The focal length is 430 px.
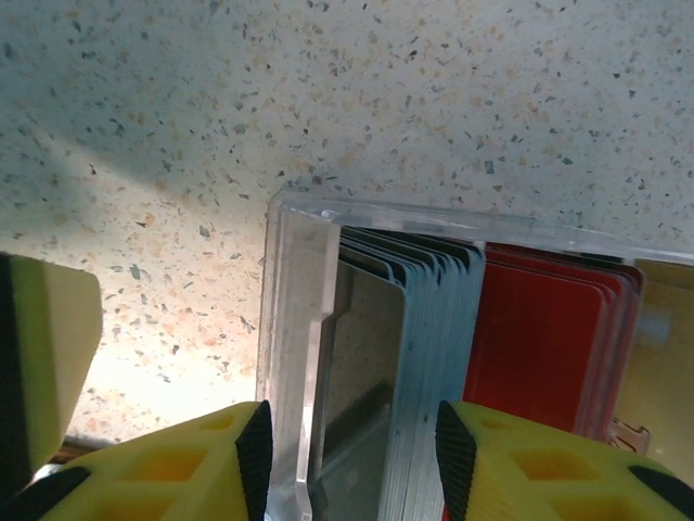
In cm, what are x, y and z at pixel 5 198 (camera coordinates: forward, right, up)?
(13.1, -10.7, 2.1)

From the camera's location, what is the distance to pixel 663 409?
9.8cm

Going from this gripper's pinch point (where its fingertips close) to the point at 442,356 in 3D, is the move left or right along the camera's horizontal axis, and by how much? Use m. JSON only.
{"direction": "right", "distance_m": 0.019}

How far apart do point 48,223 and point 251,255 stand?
64mm

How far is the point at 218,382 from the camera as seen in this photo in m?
0.150

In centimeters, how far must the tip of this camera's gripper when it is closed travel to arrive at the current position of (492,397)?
3.5

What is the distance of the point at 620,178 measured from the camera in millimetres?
150

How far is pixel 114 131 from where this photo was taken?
5.15 inches

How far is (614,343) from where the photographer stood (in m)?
0.094

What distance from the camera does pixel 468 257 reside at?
0.306 feet

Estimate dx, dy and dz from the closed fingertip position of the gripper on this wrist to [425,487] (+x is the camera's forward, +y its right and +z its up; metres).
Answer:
(0.006, 0.017, -0.018)

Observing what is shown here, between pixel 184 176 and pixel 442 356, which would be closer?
pixel 442 356

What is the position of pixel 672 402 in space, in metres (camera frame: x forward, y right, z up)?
(0.097, 0.075, -0.032)

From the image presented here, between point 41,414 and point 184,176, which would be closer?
point 41,414

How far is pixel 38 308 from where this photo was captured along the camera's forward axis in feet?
0.215

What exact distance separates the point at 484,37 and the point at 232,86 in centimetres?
8.2

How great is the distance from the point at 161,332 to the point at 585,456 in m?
0.128

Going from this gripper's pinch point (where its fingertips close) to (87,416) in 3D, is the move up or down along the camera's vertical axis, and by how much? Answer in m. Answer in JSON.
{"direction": "down", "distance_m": 0.019}

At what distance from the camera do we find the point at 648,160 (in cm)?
15.0

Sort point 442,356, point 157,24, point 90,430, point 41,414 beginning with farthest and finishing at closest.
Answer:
point 90,430
point 157,24
point 442,356
point 41,414

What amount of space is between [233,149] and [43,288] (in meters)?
0.081

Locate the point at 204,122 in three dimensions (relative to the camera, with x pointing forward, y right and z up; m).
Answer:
(0.133, -0.045, 0.045)

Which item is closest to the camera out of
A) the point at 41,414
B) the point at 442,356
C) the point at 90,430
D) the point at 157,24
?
the point at 41,414

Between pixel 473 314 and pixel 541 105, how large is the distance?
88 mm

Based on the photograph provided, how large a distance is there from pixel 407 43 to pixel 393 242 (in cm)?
7.4

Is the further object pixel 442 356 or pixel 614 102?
pixel 614 102

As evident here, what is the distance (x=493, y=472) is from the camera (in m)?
0.061
